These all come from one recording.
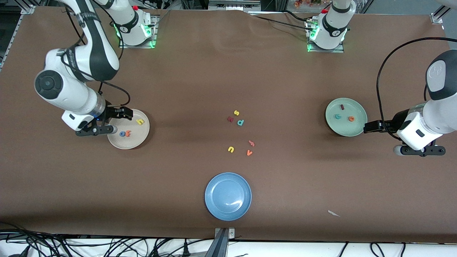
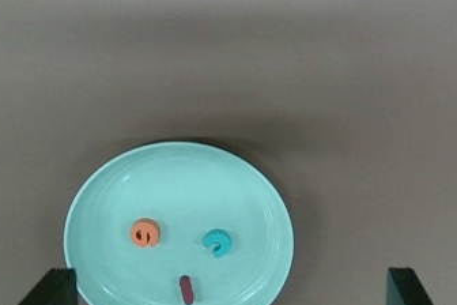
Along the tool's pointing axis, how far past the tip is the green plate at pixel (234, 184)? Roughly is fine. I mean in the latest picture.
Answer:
About 297 mm.
